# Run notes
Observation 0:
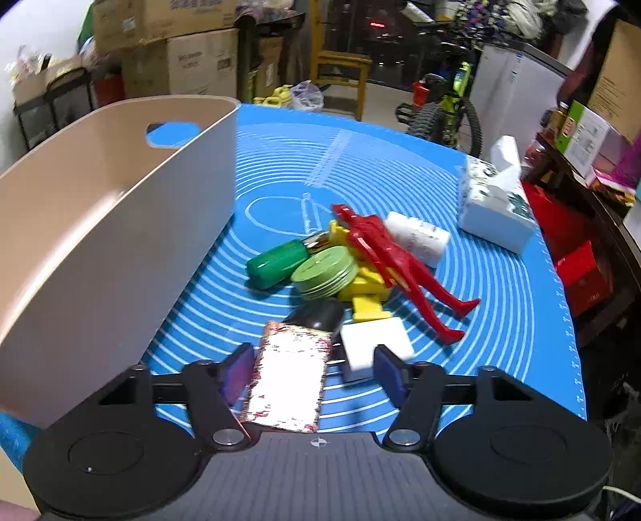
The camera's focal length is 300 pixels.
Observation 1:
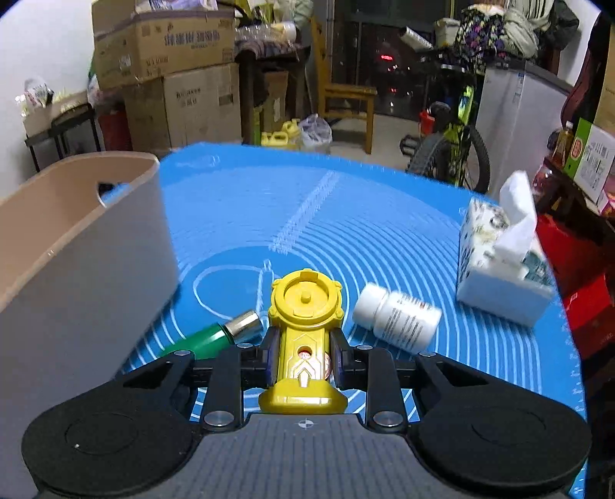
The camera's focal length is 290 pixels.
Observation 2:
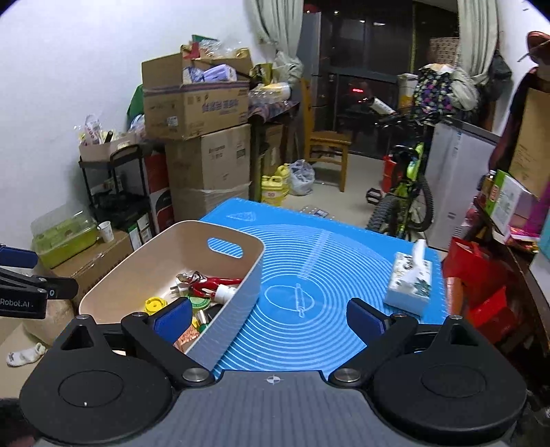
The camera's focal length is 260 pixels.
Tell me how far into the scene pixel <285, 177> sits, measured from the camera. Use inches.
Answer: 76.0 inches from the camera.
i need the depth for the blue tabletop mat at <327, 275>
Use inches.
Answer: Approximately 22.6 inches.
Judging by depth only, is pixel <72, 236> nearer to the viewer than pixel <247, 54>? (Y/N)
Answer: Y
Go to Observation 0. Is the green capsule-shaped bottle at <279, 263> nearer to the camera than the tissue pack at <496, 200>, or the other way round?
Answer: I'd say the green capsule-shaped bottle.
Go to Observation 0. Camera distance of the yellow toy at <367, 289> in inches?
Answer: I'd say 9.3 inches.
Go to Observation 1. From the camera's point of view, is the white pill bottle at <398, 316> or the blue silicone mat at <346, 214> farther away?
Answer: The blue silicone mat, by depth.
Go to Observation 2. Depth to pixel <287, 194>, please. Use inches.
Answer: Close to 80.4 inches.
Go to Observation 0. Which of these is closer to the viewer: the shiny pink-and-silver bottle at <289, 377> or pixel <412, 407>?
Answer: That's pixel <412, 407>.
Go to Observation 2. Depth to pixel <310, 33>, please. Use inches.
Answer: Pixel <310, 33> sits about 71.4 inches away.
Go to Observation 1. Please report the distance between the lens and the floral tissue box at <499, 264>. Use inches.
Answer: 8.2 inches.
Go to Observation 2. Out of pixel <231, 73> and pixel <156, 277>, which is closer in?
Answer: Pixel <156, 277> is nearer.
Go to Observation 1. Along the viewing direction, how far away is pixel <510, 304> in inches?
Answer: About 8.5 inches from the camera.
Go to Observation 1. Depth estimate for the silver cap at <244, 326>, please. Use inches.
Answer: It's about 8.0 inches away.
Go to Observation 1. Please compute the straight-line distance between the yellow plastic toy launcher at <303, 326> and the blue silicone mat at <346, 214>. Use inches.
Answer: It comes to 10.1 inches.
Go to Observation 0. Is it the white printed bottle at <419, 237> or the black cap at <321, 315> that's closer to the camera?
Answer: Closer: the black cap
